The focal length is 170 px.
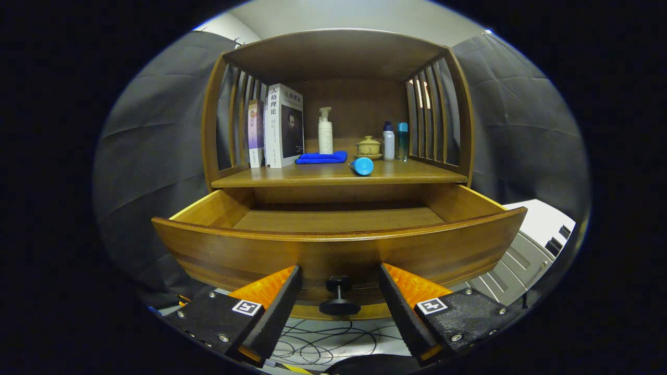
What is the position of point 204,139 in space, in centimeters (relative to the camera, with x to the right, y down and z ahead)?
(-27.8, -12.9, 25.3)

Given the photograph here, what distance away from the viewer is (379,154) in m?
0.50

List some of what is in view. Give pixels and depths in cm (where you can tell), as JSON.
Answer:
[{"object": "countertop", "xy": [250, 180], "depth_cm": 29.7}, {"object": "blue tube", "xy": [362, 166], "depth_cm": 28.1}, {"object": "wooden cabinet", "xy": [339, 52]}, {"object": "small lidded teacup", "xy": [368, 146], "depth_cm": 48.0}, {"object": "folded blue cloth", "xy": [322, 157], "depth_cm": 46.9}, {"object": "drawer", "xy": [339, 244], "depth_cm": 12.8}]

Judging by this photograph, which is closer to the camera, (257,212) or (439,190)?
(439,190)

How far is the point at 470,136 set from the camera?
0.24 m

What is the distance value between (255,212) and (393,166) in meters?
0.38

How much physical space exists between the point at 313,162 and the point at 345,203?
0.16m

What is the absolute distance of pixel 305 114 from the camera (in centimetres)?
56.5

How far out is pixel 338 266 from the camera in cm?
13.5

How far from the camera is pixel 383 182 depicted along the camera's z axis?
0.921 feet

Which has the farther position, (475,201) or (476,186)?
(476,186)

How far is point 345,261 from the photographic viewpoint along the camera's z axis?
133 mm

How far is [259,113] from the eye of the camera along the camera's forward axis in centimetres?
41.1

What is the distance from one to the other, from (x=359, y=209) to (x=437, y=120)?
349 mm

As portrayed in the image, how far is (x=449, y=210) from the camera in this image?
1.039ft

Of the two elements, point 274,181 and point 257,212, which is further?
point 257,212

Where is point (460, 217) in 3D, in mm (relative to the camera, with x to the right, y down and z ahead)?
(241, 54, 273)

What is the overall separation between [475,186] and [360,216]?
104.6 cm
